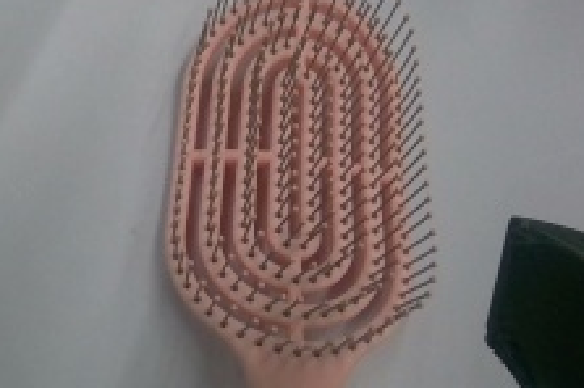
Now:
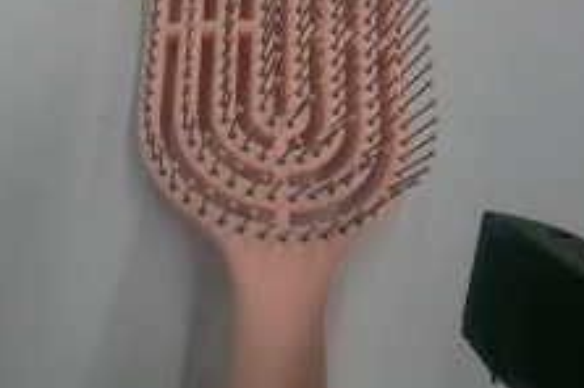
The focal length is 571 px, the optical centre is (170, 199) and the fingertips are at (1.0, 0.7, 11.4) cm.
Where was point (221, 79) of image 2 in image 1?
[242, 203]
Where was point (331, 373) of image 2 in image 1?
out of view
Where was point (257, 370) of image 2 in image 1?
out of view
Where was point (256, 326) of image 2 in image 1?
out of view
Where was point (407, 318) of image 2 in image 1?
out of view
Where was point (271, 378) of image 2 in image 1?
out of view
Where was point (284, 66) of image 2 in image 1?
[298, 195]
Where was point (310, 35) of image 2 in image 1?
[322, 168]
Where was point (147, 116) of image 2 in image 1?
[174, 233]
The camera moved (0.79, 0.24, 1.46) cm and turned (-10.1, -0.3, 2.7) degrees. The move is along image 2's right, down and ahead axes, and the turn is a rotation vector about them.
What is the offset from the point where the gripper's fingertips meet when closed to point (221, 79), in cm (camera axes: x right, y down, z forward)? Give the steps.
Same point in image 1: (242, 203)
Lens distortion: small
Corrected for the turn = (242, 203) rotated by (10.1, 0.3, -2.7) degrees = (244, 98)
Parallax in x = 244 - 221 = 23 px
Pixels from centre = 244 - 170 = 74 px
Depth = (focal length * move right - pixels from centre * move ahead) / parallax = (571 * 0.79 - 74 * 1.46) / 23 = (451.09 - 108.04) / 23 = 343.05 / 23 = 14.9 cm
Right of the camera = (x - centre x) * depth / focal length = (221 - 170) * 14.9 / 571 = 1.3 cm
Down from the camera = (y - centre y) * depth / focal length = (79 - 199) * 14.9 / 571 = -3.1 cm
From the fingertips = (right, down, depth) - fingertips = (1.3, -3.1, 14.9) - (1.0, 0.7, 11.4) = (0.3, -3.8, 3.5) cm
Would the fingertips close on that exact spot? no
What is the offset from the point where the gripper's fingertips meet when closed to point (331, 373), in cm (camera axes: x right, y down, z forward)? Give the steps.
Same point in image 1: out of view, so can't triangulate
Estimated depth: about 14.5 cm
Right of the camera = (x - centre x) * depth / focal length = (331 - 170) * 14.5 / 571 = 4.1 cm
Down from the camera = (y - centre y) * depth / focal length = (373 - 199) * 14.5 / 571 = 4.4 cm
From the fingertips = (right, down, depth) - fingertips = (4.1, 4.4, 14.5) - (1.0, 0.7, 11.4) = (3.1, 3.7, 3.1) cm
Would the fingertips close on that exact spot? no
